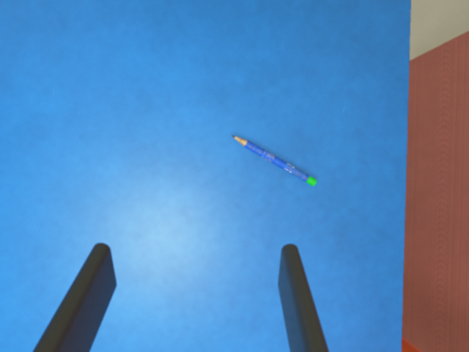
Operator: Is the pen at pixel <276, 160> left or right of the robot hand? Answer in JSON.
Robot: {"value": "right"}
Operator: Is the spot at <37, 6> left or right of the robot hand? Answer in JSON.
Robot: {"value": "left"}
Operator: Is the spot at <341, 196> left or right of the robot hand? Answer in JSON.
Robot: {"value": "right"}
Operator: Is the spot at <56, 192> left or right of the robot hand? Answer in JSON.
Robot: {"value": "left"}
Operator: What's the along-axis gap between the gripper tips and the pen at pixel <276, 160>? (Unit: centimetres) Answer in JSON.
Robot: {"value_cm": 27.1}
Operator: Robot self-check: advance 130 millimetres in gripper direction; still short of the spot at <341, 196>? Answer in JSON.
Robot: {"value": true}
